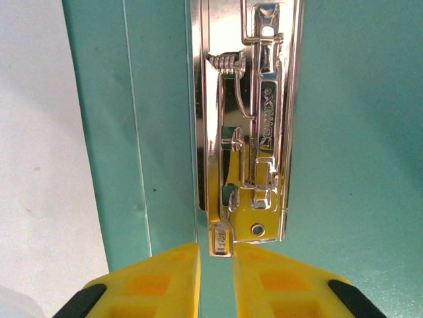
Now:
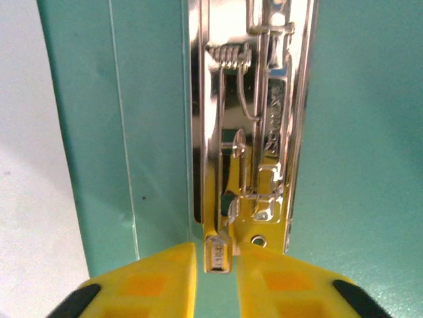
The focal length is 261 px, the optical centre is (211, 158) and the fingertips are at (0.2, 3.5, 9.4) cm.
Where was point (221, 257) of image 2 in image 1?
[224, 242]
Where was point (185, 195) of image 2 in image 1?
[191, 188]
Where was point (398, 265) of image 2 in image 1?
[389, 251]
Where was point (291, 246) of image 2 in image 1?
[287, 233]
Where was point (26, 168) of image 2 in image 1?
[53, 164]
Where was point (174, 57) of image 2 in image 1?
[180, 65]
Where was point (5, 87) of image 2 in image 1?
[36, 88]
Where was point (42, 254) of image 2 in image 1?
[65, 241]
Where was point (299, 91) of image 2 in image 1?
[289, 92]
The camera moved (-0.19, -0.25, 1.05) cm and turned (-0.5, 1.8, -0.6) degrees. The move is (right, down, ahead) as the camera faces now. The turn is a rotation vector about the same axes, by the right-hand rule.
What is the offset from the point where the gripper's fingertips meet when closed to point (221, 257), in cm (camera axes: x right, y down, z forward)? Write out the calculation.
Same point in image 1: (224, 242)
Lens distortion: small
Without the rotation = (224, 242) rotated by (0.5, -1.8, 0.6) degrees = (215, 239)
Disparity in y = 239 - 257 = -18 px
Pixels from centre = 239 - 158 = 81 px
Depth = (focal length · move down - pixels from centre · move ahead) / disparity = (261 · (-0.25) - 81 · 1.05) / (-18) = (-65.25 - 85.05) / (-18) = -150.3 / (-18) = 8.4 cm
Right of the camera = (x - centre x) · depth / focal length = (221 - 211) · 8.4 / 261 = 0.3 cm
Down from the camera = (y - centre y) · depth / focal length = (257 - 158) · 8.4 / 261 = 3.2 cm
From the fingertips = (right, down, depth) - fingertips = (0.3, 3.2, 8.4) - (0.2, 3.5, 9.4) = (0.1, -0.3, -1.0) cm
Between the fingers? yes
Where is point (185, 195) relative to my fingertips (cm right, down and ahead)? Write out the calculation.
Same point in image 1: (191, 188)
Lens distortion: small
Without the rotation = (191, 188) rotated by (0.5, -1.8, 0.6) degrees = (182, 186)
Disparity in y = 186 - 195 = -9 px, too small to triangulate
Estimated depth ≈ 9.0 cm
Right of the camera = (x - centre x) · depth / focal length = (185 - 211) · 9.0 / 261 = -0.9 cm
Down from the camera = (y - centre y) · depth / focal length = (195 - 158) · 9.0 / 261 = 1.3 cm
From the fingertips = (right, down, depth) - fingertips = (-0.9, 1.3, 9.0) - (0.2, 3.5, 9.4) = (-1.1, -2.2, -0.4) cm
Between the fingers? no
